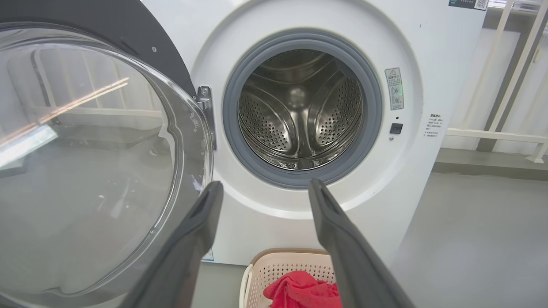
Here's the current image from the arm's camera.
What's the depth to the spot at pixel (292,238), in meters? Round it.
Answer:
~0.58 m
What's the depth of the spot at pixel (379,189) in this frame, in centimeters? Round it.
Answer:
~50 cm
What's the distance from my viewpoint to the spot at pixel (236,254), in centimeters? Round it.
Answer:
~63 cm
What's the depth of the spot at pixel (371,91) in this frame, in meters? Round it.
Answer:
~0.43 m
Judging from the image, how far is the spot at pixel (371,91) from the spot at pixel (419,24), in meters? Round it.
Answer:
~0.13 m
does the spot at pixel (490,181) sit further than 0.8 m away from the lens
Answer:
yes
